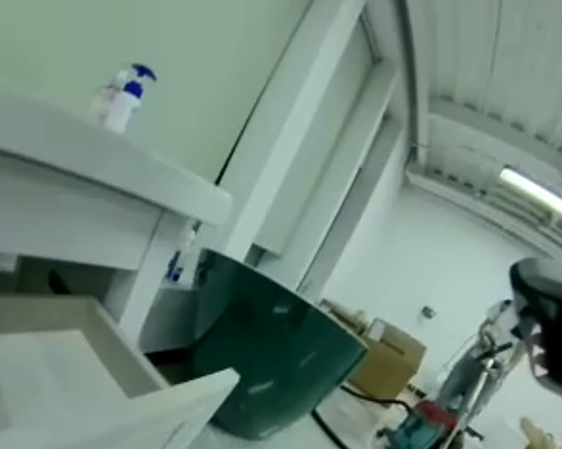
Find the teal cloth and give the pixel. Can't see any teal cloth
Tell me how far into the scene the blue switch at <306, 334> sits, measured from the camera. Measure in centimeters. Blue switch not visible
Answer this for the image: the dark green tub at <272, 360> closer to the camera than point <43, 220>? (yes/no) No
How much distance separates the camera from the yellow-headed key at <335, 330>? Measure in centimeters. Can't see any yellow-headed key
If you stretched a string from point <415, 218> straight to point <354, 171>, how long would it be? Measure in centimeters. 202
